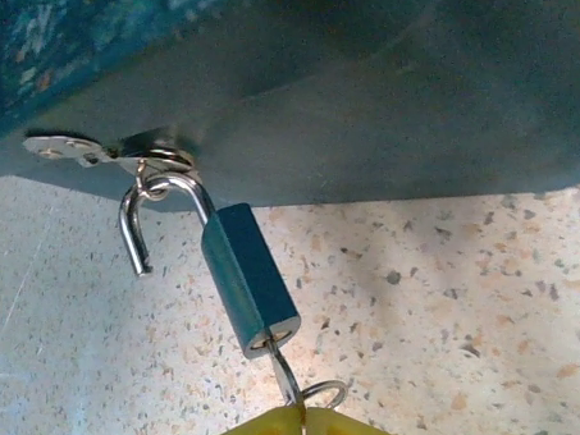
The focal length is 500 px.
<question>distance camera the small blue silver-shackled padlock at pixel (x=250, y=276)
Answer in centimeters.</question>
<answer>9.1cm</answer>
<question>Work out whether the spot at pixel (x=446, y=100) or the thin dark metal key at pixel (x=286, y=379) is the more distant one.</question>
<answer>the thin dark metal key at pixel (x=286, y=379)</answer>
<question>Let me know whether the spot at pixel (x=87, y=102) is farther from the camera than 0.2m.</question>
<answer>no</answer>
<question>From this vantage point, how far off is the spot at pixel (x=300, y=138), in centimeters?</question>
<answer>8.6cm</answer>
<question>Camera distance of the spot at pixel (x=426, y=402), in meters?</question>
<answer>0.101m</answer>
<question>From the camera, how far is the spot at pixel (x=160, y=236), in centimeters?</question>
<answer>20.0cm</answer>
